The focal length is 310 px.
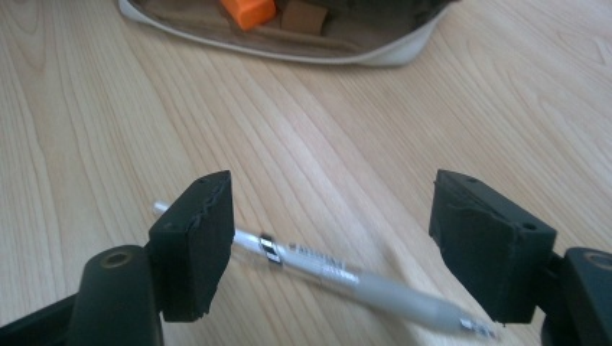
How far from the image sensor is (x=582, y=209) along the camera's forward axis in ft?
0.46

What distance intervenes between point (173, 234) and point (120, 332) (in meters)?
0.02

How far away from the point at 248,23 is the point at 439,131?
0.411 feet

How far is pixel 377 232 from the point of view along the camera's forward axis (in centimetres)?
13.9

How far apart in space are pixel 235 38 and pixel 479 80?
146mm

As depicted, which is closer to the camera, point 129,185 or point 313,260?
point 313,260

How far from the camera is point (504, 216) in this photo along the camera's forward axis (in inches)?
2.74

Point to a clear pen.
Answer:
[339, 274]

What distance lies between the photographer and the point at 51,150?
0.543 ft

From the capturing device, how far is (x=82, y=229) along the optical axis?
14.4 cm

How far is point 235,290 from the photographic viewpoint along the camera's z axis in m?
0.13

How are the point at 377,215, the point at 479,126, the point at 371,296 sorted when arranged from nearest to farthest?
the point at 371,296, the point at 377,215, the point at 479,126

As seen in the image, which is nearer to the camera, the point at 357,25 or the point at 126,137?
the point at 126,137

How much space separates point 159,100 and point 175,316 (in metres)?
0.14

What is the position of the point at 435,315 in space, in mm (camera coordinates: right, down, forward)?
(48, 53, 115)

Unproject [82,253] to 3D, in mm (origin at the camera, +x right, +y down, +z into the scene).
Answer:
(-100, 36, 140)

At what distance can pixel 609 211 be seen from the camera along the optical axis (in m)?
0.14

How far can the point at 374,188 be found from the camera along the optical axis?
149 millimetres
